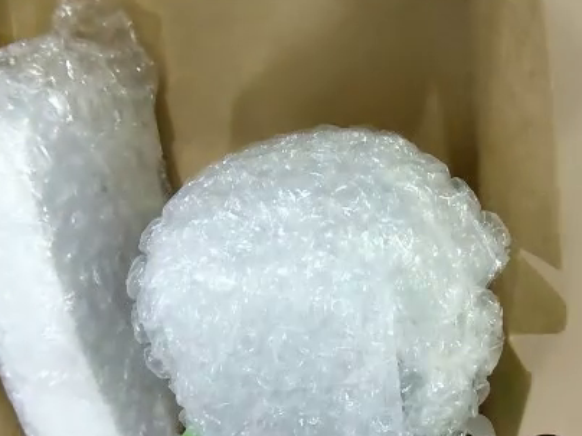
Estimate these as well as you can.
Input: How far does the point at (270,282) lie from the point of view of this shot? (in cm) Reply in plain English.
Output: Estimated at 10 centimeters.
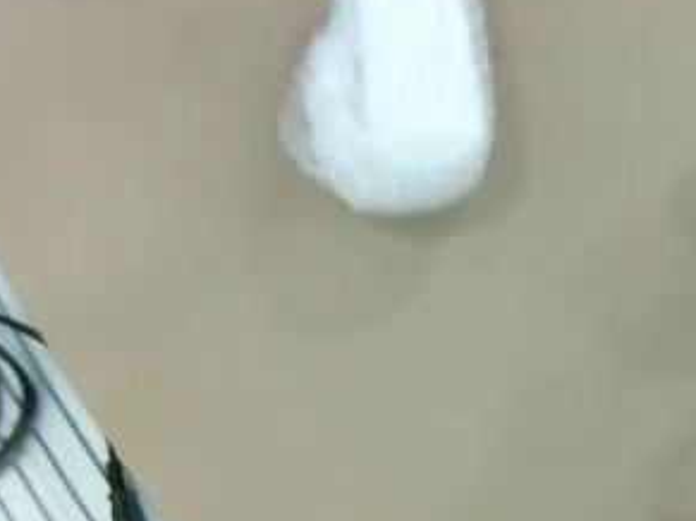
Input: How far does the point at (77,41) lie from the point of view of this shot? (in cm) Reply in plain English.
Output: Estimated at 51 centimeters.
